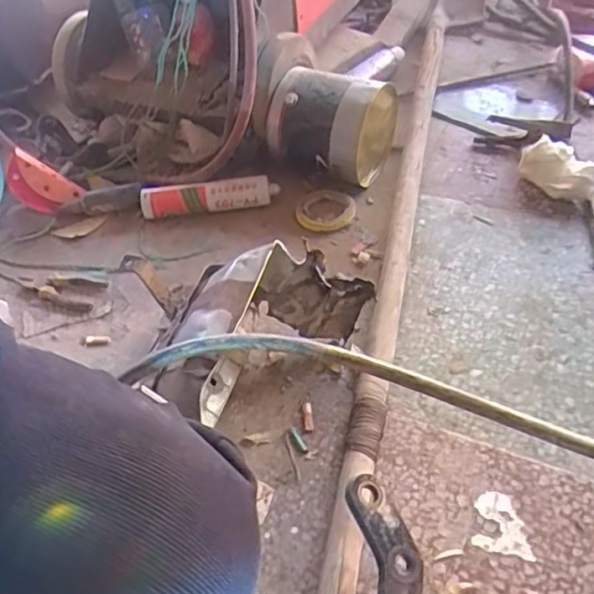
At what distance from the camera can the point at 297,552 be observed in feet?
1.931

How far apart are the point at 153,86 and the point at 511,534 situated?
886 mm

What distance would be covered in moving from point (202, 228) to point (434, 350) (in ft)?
1.380

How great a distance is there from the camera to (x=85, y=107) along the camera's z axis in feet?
3.660

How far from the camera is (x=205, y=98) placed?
3.384 ft

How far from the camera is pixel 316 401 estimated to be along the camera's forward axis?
0.704 meters

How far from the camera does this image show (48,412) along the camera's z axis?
0.278 m

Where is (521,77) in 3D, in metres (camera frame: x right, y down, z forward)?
(0.468, -0.457, 1.258)

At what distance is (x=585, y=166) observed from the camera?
2.976ft

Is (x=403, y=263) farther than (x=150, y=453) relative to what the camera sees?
Yes

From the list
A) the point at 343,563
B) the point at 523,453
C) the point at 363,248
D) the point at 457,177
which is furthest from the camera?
the point at 457,177

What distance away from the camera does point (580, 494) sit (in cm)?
60.8

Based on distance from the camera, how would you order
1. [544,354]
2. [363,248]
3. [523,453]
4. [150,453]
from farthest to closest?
[363,248] > [544,354] > [523,453] > [150,453]

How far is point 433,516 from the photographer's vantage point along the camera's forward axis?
601mm

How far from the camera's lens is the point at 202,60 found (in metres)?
1.119

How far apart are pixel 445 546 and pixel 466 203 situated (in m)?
0.553

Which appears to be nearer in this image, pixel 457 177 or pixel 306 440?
pixel 306 440

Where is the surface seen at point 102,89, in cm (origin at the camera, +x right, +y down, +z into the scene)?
(-35.9, -38.4, 109.9)

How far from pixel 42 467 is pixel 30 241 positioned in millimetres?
789

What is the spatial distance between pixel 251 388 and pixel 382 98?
0.526m

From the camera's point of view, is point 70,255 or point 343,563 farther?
point 70,255

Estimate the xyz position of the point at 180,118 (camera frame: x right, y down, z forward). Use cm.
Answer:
(-19.7, -30.2, 101.0)

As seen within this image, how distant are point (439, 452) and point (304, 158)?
525 millimetres
